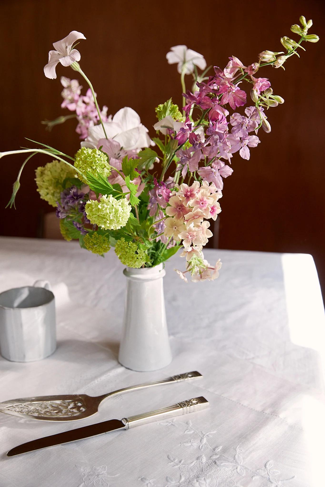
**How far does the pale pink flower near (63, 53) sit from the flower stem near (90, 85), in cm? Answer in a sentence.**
The segment joining the flower stem near (90, 85) and the pale pink flower near (63, 53) has a length of 5.4 cm.

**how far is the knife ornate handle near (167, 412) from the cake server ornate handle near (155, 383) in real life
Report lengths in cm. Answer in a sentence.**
The real-world distance between the cake server ornate handle near (155, 383) and the knife ornate handle near (167, 412) is approximately 6.6 cm.

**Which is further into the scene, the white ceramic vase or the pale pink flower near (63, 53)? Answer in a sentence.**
From the camera's viewpoint, the farther of the white ceramic vase and the pale pink flower near (63, 53) is the white ceramic vase.

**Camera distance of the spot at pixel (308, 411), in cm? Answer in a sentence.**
In this image, the depth of the spot at pixel (308, 411) is roughly 82.6 cm.

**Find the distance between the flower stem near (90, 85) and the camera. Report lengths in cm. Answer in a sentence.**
The camera sees the flower stem near (90, 85) at a depth of 81.9 cm.

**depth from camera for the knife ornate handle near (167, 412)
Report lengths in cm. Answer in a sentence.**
The range from the camera to the knife ornate handle near (167, 412) is 81.3 cm.

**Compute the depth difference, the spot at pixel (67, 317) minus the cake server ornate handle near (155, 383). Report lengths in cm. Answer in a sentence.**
The distance from the camera to the spot at pixel (67, 317) minus the distance to the cake server ornate handle near (155, 383) comes out to 21.7 cm.

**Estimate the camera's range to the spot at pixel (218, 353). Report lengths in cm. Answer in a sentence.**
The camera sees the spot at pixel (218, 353) at a depth of 97.1 cm.

